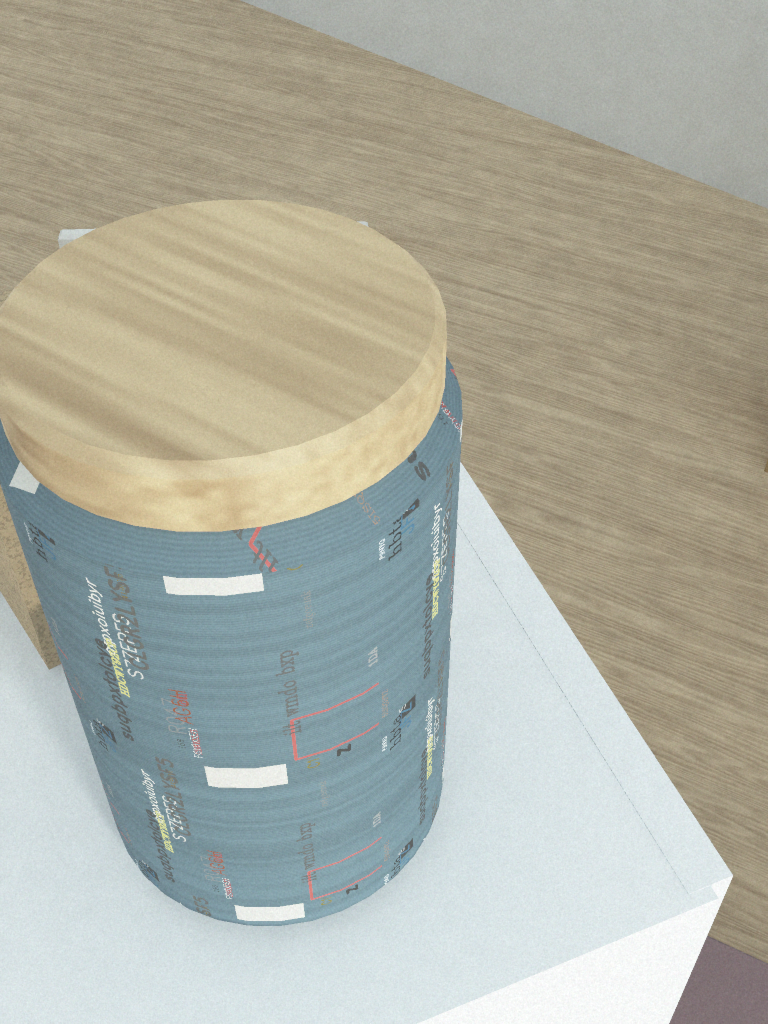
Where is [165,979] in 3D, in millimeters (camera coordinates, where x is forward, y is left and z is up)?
(263, 50, -107)

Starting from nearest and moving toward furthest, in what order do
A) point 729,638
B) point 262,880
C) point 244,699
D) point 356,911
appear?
1. point 244,699
2. point 262,880
3. point 356,911
4. point 729,638

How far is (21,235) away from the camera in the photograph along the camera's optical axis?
10.267 feet

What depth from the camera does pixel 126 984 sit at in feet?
0.861

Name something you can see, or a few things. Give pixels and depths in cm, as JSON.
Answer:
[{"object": "jar", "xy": [243, 540], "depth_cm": 18.0}]

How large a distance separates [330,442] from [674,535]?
2.231m

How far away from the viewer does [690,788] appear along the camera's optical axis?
1917 millimetres

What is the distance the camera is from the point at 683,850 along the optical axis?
11.18 inches

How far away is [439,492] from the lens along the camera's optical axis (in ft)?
0.650

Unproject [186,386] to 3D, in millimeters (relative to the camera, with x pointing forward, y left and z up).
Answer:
(181, 31, 20)

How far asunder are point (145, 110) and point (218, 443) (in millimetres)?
3757

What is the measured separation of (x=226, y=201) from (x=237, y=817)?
121 mm

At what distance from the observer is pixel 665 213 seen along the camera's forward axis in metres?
3.182

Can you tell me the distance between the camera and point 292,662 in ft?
0.648

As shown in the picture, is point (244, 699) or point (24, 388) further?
point (244, 699)

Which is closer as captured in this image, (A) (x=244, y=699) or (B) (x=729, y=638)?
(A) (x=244, y=699)

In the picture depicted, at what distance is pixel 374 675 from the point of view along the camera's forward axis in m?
0.212

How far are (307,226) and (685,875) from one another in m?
0.178
